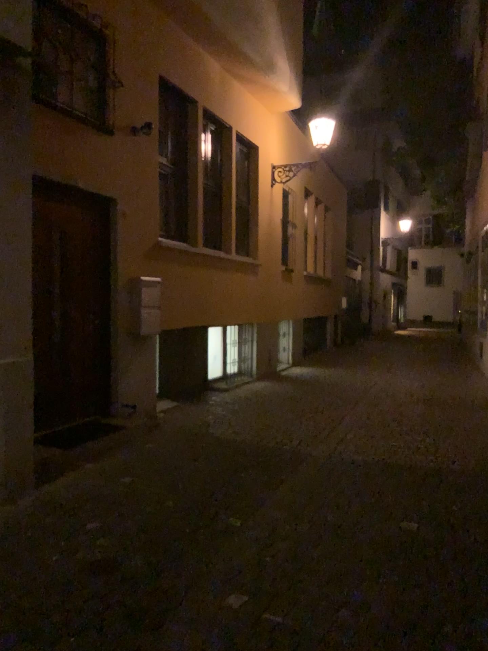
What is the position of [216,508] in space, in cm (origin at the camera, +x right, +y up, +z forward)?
(-19, -136, 389)

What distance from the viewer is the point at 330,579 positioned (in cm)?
295

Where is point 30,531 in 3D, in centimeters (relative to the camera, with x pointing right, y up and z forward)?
(-131, -131, 336)

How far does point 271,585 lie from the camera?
290 cm

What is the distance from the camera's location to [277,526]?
3627 millimetres

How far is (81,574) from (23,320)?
1840 millimetres

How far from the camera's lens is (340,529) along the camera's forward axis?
358cm

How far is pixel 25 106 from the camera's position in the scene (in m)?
3.72

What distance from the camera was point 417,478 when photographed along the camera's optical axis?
4551 mm

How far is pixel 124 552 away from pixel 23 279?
78.6 inches

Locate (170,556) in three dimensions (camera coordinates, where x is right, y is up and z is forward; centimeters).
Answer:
(-42, -139, 318)

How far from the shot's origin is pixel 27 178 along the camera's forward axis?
3.91m

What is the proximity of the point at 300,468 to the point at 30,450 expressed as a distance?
88.6 inches

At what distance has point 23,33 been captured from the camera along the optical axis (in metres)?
3.86

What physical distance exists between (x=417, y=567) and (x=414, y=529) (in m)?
0.51

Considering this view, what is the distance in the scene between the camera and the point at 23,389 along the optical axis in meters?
3.89
